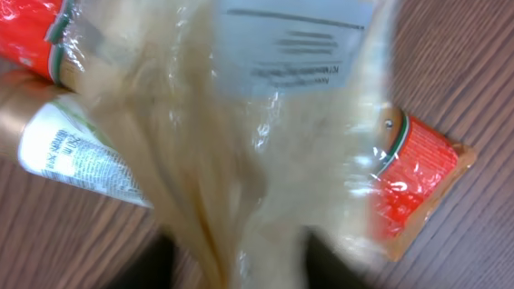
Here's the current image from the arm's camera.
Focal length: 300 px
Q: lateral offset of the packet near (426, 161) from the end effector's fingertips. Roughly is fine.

Something like 5 inches right.

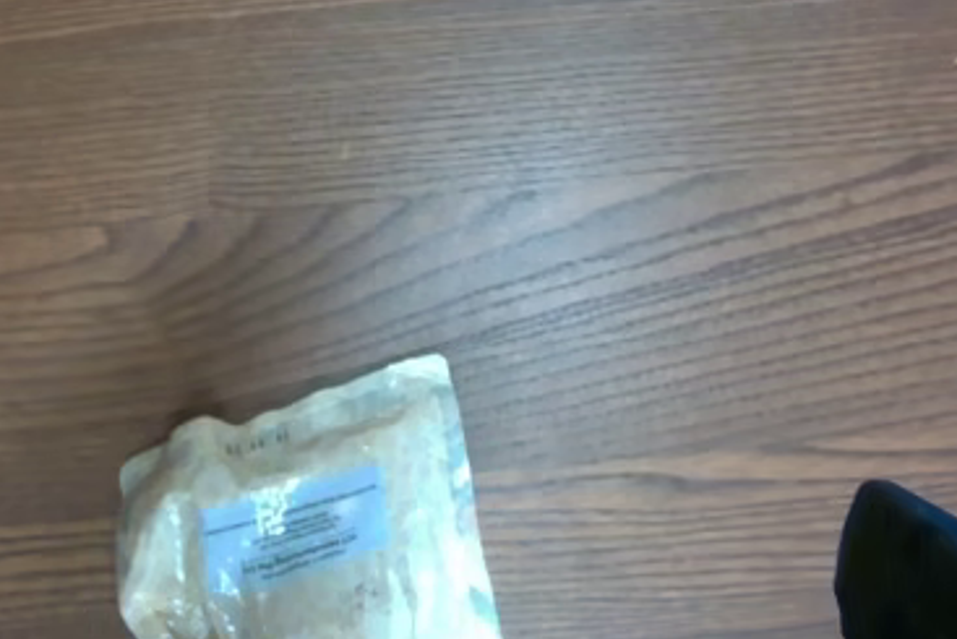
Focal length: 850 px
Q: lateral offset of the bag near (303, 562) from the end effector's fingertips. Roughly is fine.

Something like 1 inch left.

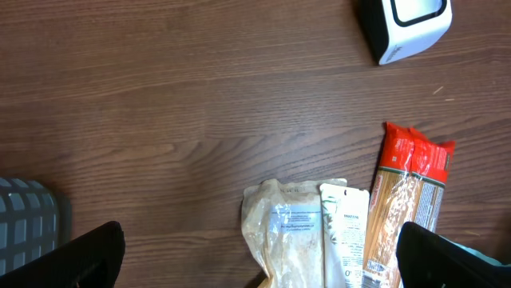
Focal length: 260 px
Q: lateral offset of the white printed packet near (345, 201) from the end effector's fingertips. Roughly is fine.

Something like 5 inches right.

